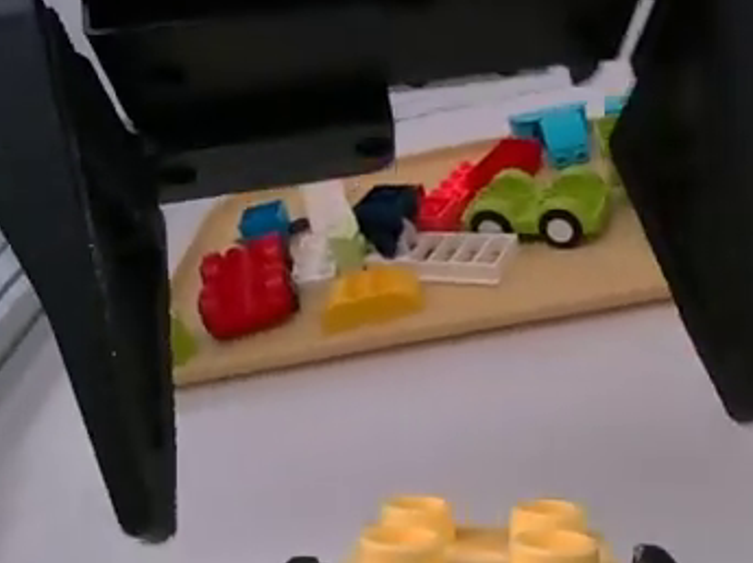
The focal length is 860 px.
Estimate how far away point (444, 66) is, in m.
0.17
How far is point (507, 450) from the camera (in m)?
0.42
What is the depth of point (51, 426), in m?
0.52
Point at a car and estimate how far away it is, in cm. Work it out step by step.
Position in the image: (564, 212)
Endpoints: (468, 208), (610, 208)
Apparent span = 610 - 468 = 142 px
Real span ≈ 9.5 cm
Distance from the camera = focal length · real span / apparent span = 860 · 9.5 / 142 = 57.5 cm
